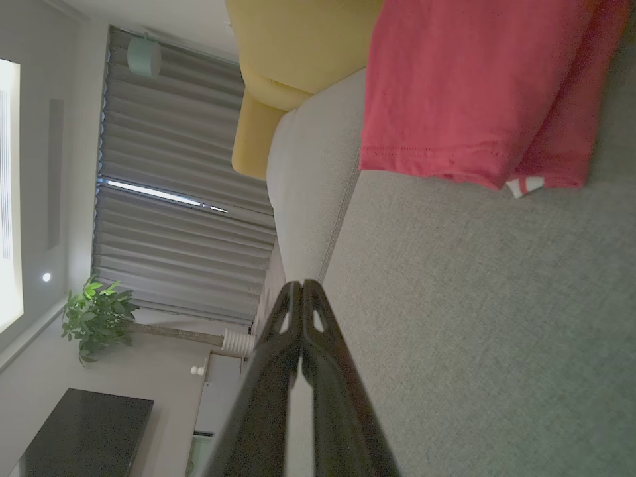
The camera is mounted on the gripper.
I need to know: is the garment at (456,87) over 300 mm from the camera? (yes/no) no
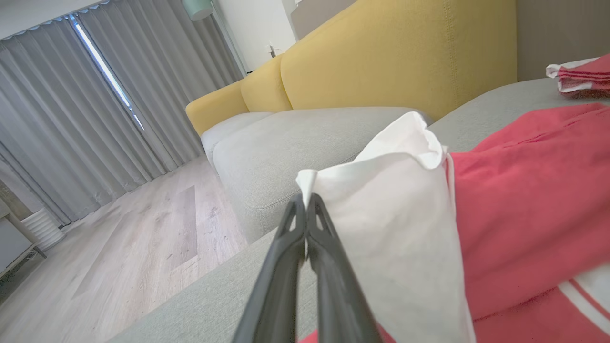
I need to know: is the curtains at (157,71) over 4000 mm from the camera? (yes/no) no
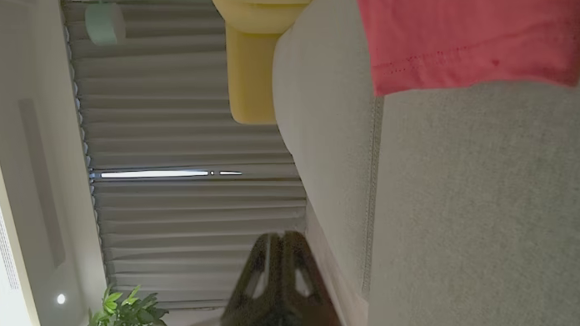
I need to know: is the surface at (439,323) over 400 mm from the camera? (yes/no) no
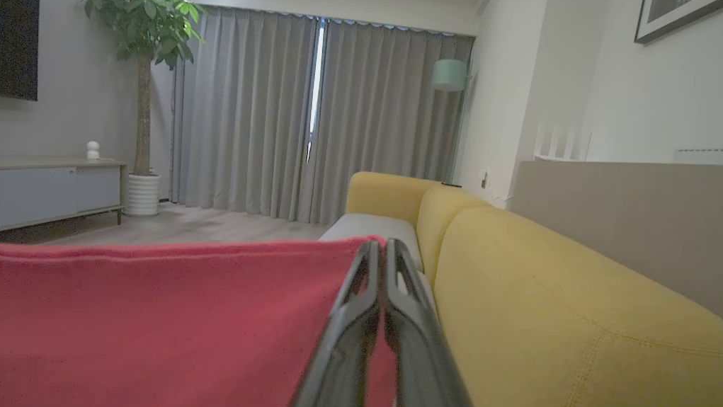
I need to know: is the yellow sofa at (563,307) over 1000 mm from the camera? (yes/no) no
